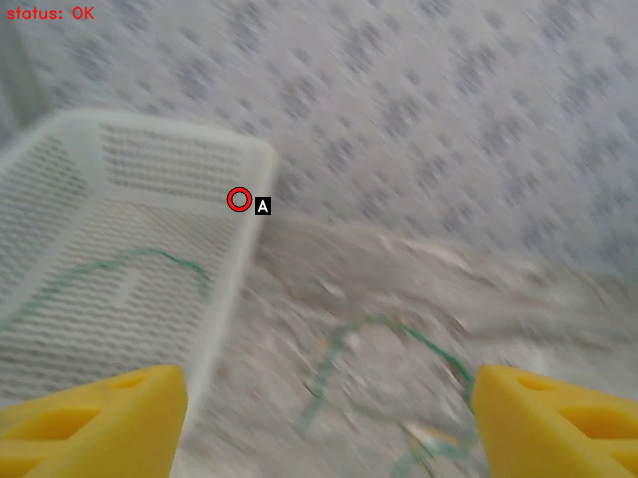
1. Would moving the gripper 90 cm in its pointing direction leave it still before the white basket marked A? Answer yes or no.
no
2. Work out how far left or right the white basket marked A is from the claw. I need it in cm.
Just about 11.3 cm to the left.
